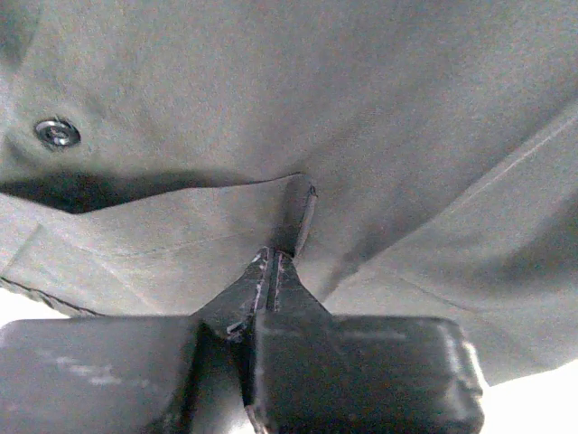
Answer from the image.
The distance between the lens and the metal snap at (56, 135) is 127 millimetres.
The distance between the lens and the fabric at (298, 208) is 139 millimetres.
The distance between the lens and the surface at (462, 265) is 146 millimetres.
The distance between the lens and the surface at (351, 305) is 170 millimetres.
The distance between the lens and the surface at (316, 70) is 106 millimetres.
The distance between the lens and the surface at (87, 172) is 139 millimetres.
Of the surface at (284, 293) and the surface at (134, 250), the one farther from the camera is the surface at (134, 250).
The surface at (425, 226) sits 138 millimetres from the camera.
